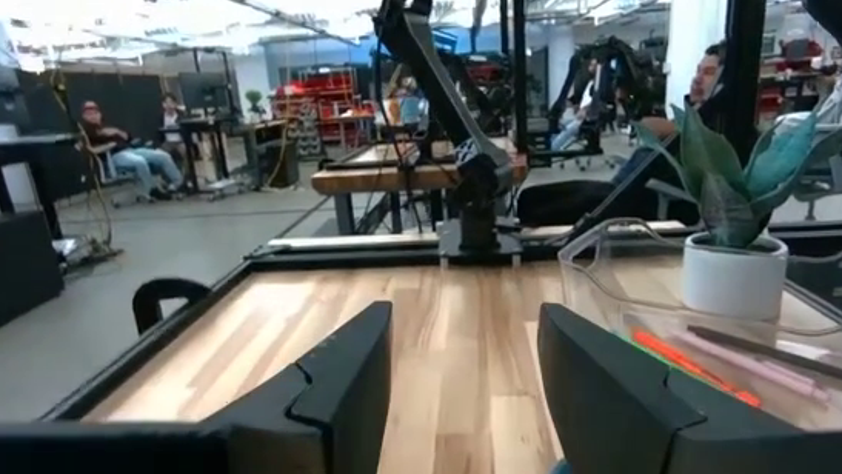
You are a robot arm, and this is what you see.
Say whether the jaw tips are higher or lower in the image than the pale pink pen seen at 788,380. higher
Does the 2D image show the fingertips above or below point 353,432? above
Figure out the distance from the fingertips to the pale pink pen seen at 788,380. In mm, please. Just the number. 448
